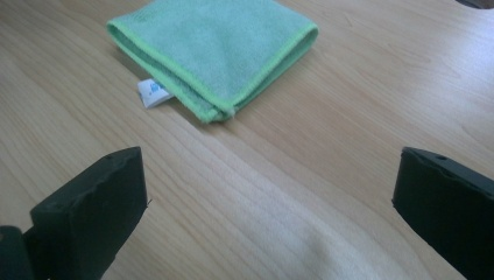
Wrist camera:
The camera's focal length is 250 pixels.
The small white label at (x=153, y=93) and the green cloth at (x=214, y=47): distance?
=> 5.7 centimeters
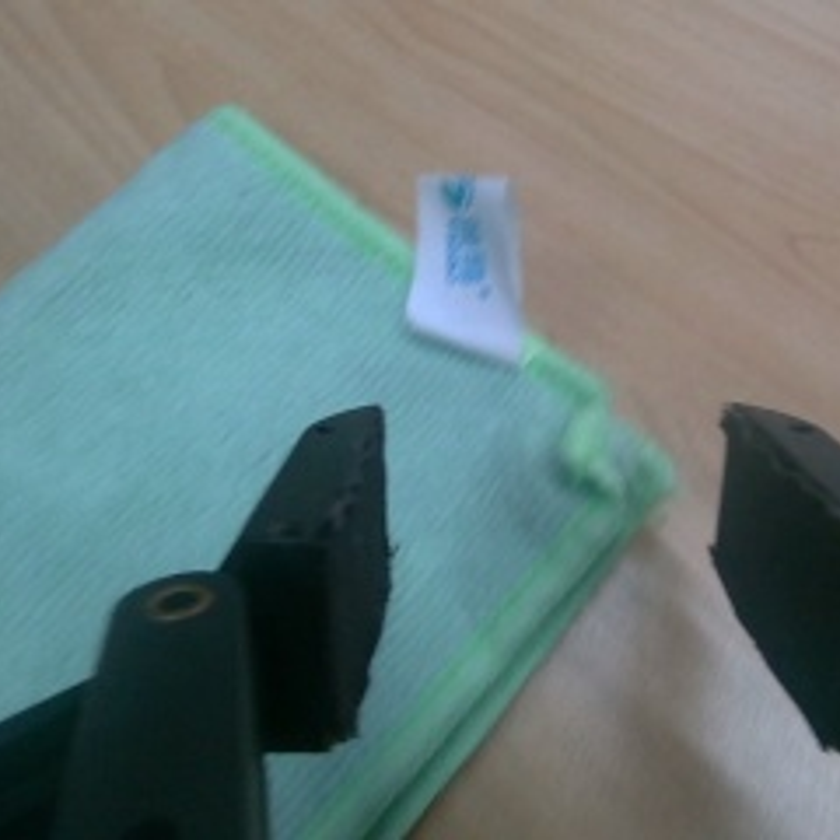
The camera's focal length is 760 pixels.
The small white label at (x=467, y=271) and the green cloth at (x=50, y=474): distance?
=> 9.0 centimeters
